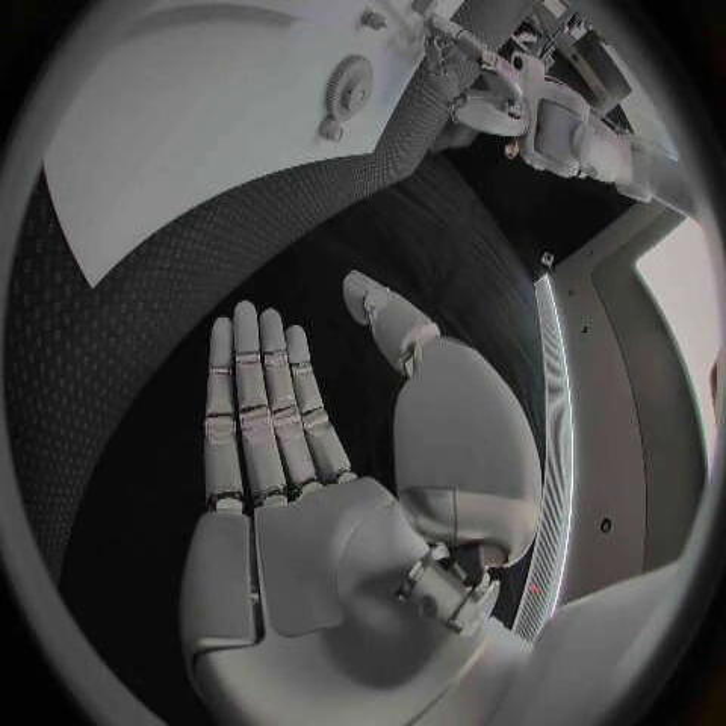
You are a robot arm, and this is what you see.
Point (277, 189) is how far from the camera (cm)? 18.0
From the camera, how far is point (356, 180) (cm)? 32.3
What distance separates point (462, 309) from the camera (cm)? 114.5
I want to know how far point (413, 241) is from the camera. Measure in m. 1.099
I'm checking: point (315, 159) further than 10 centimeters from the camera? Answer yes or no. yes
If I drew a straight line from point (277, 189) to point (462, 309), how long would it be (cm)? 121.5
